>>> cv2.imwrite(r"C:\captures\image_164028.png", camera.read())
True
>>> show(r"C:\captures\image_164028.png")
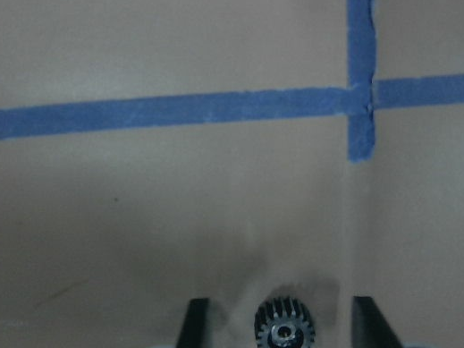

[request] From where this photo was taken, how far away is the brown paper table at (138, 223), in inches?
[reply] 5.9
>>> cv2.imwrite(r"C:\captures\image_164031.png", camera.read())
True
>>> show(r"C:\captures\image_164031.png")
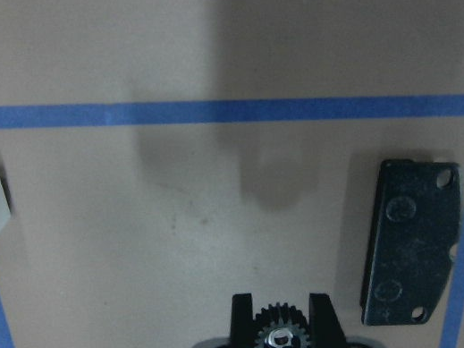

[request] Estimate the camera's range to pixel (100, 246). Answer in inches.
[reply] 7.9
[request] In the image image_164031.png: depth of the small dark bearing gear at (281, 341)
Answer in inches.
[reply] 5.9
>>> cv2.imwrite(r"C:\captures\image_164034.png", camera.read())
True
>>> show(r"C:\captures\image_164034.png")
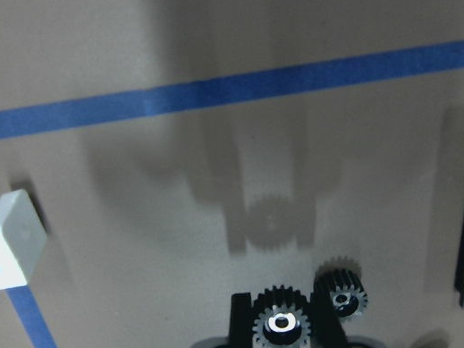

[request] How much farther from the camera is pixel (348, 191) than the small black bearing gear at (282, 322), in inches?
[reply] 0.9
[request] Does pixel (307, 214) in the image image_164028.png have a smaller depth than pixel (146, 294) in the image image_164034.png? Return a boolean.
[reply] true
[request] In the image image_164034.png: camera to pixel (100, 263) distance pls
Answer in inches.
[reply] 6.8
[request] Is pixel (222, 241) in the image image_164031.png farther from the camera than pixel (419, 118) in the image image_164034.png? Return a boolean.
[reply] true
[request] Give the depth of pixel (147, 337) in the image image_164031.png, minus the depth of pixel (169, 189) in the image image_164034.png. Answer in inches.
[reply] 2.5
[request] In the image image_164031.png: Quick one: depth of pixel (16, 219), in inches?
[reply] 7.7
